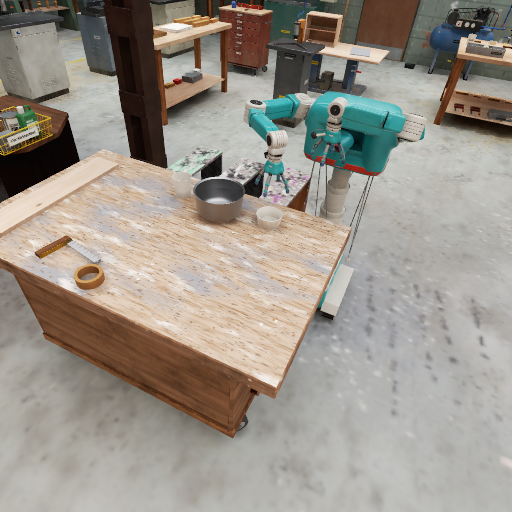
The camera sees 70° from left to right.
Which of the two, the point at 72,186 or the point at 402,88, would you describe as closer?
the point at 72,186

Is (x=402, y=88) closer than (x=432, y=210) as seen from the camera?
No

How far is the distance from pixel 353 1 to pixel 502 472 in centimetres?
864.9

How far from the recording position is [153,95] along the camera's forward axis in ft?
9.353

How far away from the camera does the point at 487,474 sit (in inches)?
68.82

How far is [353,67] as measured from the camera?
5.447 metres

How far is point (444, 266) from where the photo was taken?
287.4 cm

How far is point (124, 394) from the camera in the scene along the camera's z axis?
6.313 feet

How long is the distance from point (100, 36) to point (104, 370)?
5.423 metres

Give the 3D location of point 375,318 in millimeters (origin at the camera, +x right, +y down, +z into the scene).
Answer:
(796, 416, 2429)

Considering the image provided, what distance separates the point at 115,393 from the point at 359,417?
1.292 metres

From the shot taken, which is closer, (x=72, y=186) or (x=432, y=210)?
(x=72, y=186)

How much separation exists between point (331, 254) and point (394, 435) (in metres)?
1.042

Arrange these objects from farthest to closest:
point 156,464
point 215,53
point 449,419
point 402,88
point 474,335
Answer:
point 215,53 → point 402,88 → point 474,335 → point 449,419 → point 156,464

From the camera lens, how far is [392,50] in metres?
7.739

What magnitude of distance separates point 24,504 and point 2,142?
186.2 centimetres

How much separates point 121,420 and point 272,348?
1.099 m

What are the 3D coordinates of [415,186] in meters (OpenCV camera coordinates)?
(1.664, -0.725, 3.803)

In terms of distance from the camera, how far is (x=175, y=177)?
1.793 m

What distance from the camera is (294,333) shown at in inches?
48.65

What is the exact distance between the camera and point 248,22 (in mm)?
5835

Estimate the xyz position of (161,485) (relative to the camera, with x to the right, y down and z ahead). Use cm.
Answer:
(-42.1, 102.2, 162.3)

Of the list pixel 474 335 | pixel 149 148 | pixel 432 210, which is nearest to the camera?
pixel 474 335
